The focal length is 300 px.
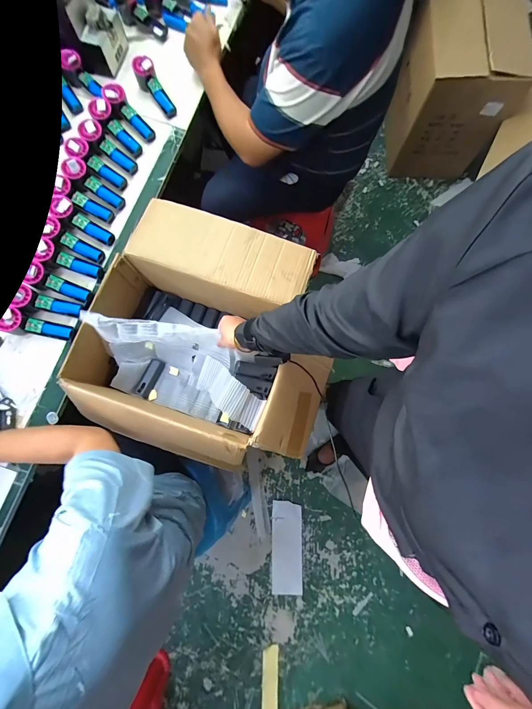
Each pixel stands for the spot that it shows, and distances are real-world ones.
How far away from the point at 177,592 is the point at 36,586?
3.758 ft

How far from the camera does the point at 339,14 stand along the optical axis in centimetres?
58.8

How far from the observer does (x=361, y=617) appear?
124.5cm

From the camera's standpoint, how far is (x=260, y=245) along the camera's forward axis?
2.208ft

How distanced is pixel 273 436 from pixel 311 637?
1173mm

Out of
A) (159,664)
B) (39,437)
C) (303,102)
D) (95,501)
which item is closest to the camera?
(95,501)

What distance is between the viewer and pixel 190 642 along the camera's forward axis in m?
1.238

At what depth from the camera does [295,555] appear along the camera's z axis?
4.236 ft

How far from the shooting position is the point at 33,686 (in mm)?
309

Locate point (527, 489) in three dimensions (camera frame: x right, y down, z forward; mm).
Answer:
(142, 74, 162)

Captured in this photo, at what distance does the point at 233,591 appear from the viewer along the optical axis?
4.167ft

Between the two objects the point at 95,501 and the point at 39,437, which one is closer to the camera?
the point at 95,501

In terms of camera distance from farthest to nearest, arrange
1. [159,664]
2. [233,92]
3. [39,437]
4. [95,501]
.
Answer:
1. [159,664]
2. [233,92]
3. [39,437]
4. [95,501]

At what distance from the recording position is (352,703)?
1.191 meters

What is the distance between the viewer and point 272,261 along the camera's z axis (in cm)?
66.9

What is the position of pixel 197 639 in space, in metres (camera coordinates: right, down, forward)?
(-0.284, 1.185, 1.240)

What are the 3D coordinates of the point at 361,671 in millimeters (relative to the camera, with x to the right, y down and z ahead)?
(391, 1295, 1218)

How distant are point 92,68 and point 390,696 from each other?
2.414 meters

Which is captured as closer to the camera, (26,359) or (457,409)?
(457,409)

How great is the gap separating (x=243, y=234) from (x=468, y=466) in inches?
24.48

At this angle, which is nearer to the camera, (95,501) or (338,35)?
(95,501)

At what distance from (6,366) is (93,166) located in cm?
53.9

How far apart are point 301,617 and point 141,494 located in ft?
3.958
